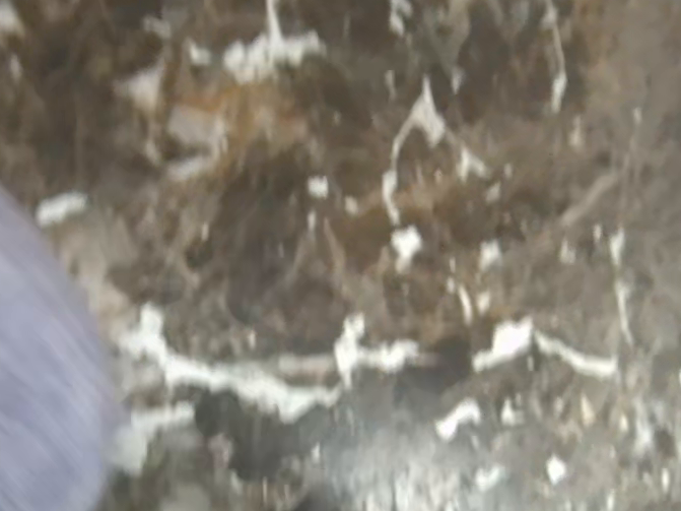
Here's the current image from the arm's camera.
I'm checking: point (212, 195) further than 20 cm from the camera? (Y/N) N
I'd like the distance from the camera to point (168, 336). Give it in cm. 10.3 cm
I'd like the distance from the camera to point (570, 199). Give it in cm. 13.2 cm
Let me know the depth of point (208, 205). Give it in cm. 10.7 cm
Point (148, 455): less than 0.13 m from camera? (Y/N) Y
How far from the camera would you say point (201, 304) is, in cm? 10.5 cm
